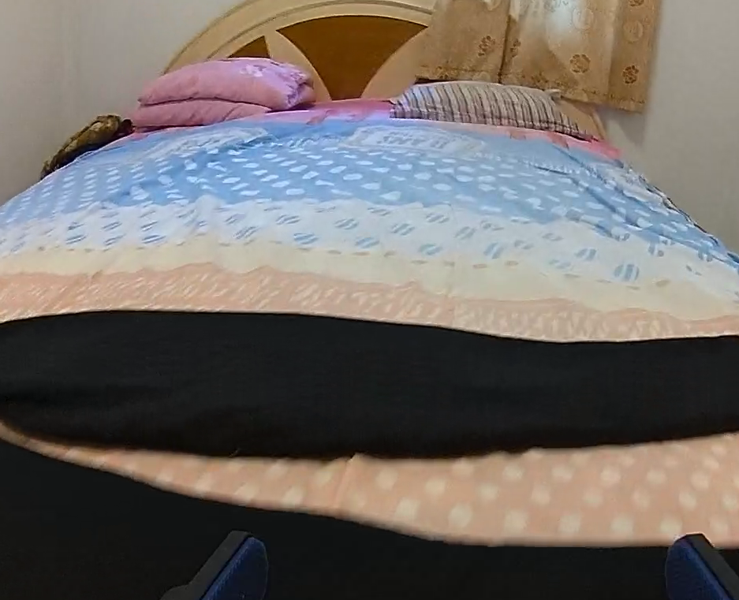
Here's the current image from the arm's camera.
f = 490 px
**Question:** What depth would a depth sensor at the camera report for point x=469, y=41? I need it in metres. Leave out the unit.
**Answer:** 1.59

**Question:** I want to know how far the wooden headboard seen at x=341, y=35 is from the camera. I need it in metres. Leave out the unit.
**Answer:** 1.69

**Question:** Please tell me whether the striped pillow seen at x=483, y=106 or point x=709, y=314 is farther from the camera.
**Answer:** striped pillow seen at x=483, y=106

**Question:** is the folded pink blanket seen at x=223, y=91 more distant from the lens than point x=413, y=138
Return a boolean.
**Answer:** True

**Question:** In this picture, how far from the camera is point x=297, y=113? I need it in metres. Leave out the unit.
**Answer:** 1.44

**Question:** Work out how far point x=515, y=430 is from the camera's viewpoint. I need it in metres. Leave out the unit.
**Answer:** 0.24

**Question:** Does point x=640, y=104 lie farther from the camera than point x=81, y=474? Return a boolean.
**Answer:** True

